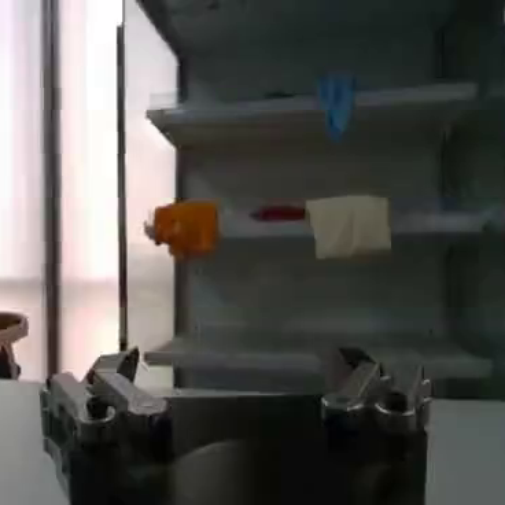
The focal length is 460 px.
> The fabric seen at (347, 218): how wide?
around 0.193 m
